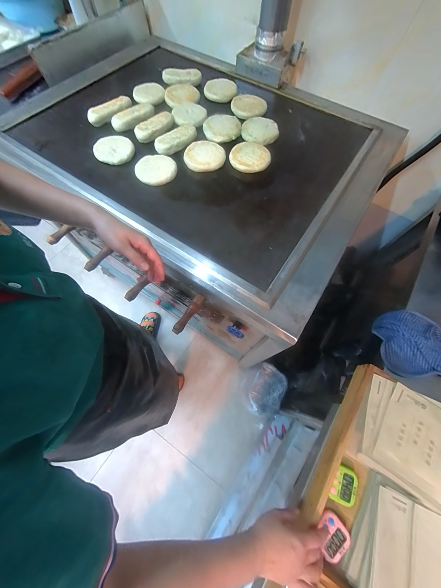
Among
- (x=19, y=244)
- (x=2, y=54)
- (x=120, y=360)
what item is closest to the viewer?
(x=19, y=244)

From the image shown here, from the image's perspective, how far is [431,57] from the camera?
29.76 inches

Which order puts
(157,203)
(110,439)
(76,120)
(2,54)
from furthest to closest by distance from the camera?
(2,54) > (76,120) > (157,203) > (110,439)

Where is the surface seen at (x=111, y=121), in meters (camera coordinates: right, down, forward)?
(-0.356, -0.566, 0.703)

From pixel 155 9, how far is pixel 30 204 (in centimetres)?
140.7

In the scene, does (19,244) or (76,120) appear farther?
(76,120)

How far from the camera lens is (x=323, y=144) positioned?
0.75m

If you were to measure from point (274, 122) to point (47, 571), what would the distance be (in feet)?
3.23

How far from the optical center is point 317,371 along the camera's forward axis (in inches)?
46.85

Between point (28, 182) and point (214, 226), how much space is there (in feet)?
1.21

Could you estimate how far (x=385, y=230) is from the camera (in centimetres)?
124.1

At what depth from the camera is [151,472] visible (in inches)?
44.53

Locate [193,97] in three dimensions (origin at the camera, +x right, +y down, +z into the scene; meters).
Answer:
(-0.099, -0.727, 0.793)

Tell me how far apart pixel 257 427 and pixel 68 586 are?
1180mm

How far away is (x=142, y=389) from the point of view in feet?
1.83

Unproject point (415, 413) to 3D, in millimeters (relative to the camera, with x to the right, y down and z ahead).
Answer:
(429, 262, 472)

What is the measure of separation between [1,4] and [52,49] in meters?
0.90

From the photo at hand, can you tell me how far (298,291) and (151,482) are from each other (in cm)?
129.2

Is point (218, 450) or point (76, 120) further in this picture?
point (218, 450)

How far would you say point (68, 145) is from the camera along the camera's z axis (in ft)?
2.29

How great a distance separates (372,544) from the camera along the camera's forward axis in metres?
0.41

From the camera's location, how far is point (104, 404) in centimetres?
42.0
